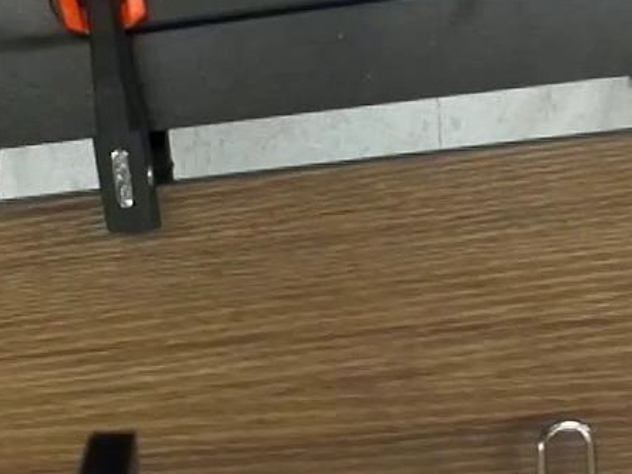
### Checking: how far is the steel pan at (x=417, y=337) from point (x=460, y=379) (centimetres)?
Steel pan not visible.

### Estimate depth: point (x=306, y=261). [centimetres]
40.0 cm.

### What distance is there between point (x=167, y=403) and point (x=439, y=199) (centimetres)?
13.2 cm.

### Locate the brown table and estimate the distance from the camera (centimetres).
(x=330, y=301), 40.4 cm

